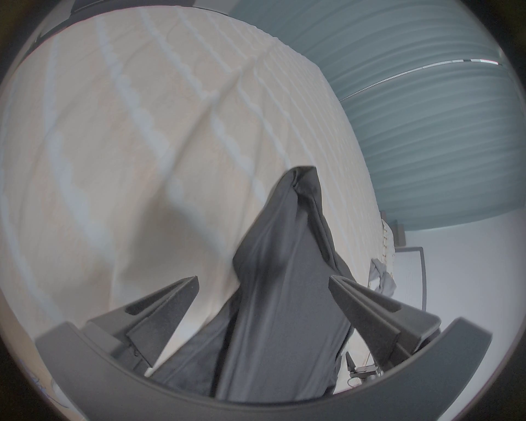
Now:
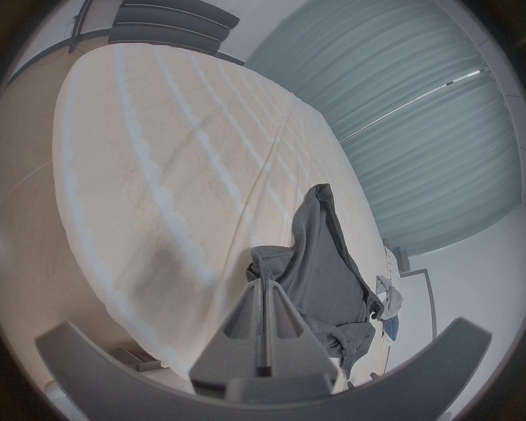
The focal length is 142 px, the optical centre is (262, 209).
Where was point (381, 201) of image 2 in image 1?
[382, 169]
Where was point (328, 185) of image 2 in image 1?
[313, 169]
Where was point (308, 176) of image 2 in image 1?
[282, 151]
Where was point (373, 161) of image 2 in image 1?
[377, 126]
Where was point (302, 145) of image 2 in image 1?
[279, 101]
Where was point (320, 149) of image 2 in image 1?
[312, 107]
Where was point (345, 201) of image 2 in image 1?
[343, 179]
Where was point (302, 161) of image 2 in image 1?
[275, 125]
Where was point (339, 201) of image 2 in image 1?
[333, 182]
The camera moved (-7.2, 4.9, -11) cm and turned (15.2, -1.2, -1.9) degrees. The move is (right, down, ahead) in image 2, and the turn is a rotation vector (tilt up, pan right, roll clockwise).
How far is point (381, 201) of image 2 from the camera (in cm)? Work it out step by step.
Same point in image 1: (382, 169)
Lens distortion: too large to triangulate
Depth by eye ≈ 126.9 cm
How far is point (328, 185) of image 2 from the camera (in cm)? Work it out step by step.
Same point in image 1: (313, 169)
Lens distortion: small
Without the rotation = (313, 169) rotated by (-15.2, 1.2, 1.9) degrees = (315, 209)
Parallax in y = 209 - 185 = 24 px
Pixels from centre = 209 - 209 = 0 px
Depth = (focal length · move down - pixels from centre · move ahead) / parallax = (142 · 4.9 - 0 · (-11)) / 24 = (695.8 - 0) / 24 = 695.8 / 24 = 29.0 cm
